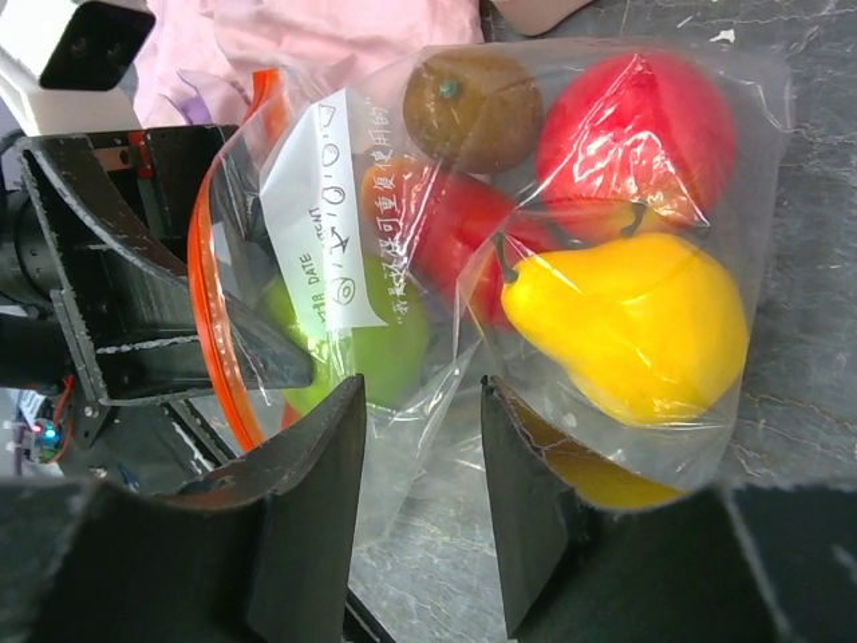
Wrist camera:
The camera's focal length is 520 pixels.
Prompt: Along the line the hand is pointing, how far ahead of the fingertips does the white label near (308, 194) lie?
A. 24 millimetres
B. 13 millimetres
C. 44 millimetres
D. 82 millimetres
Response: D.

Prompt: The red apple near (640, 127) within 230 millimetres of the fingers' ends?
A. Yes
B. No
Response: A.

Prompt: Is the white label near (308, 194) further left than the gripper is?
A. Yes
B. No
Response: A.

